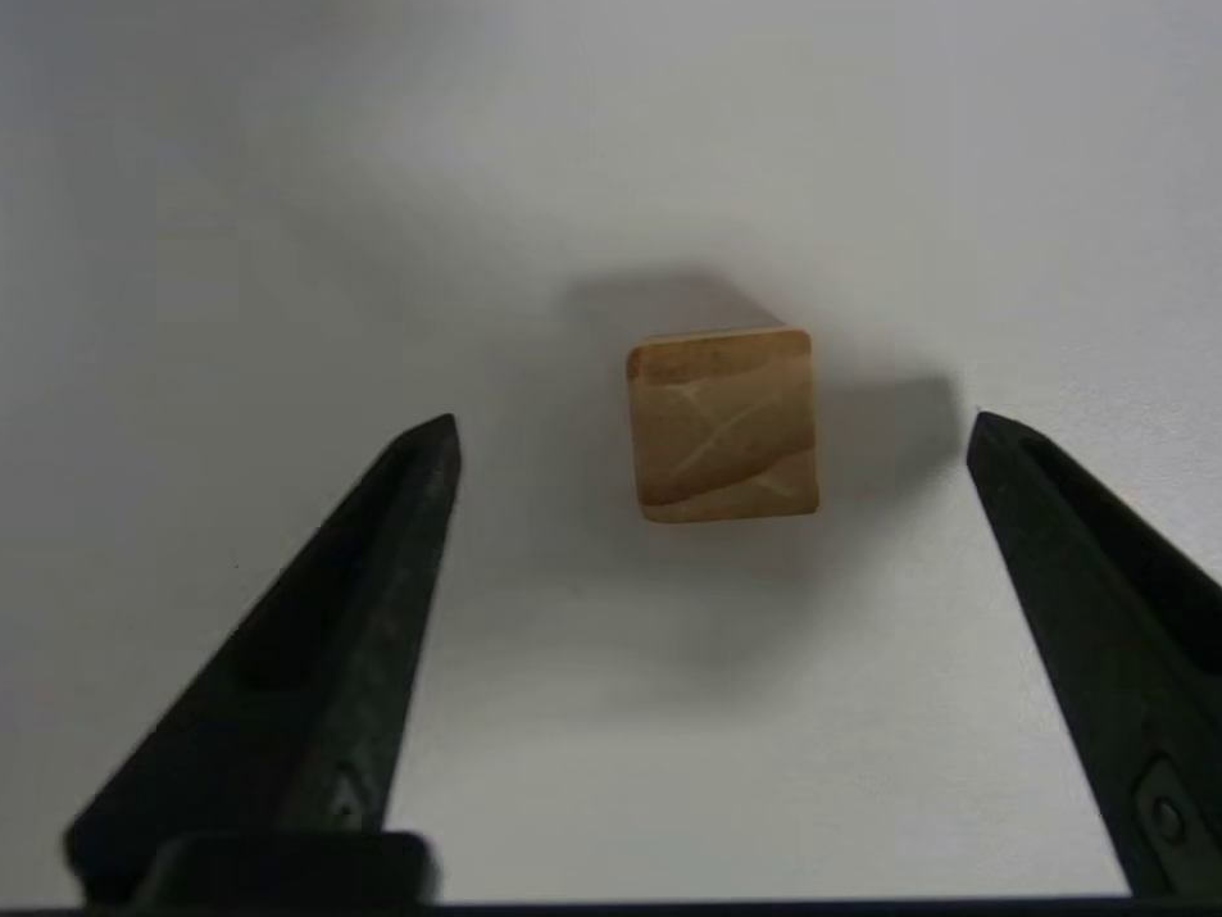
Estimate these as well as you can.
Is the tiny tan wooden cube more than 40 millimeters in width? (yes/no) no
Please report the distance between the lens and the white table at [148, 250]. 140 millimeters
